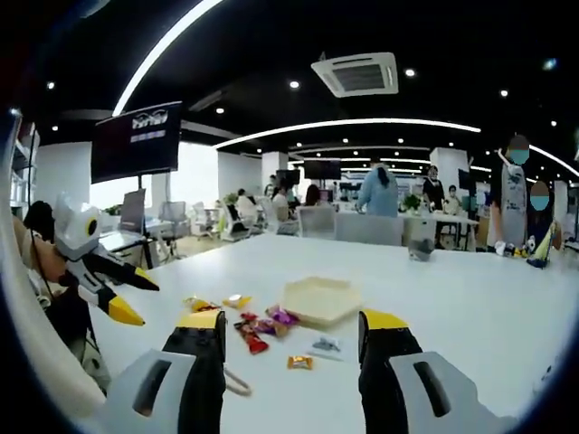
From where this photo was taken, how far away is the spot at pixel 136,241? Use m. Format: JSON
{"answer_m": 0.658}
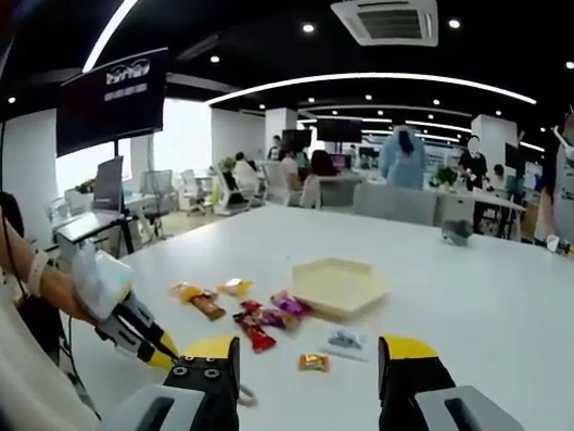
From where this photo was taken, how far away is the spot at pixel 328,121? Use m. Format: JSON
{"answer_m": 2.847}
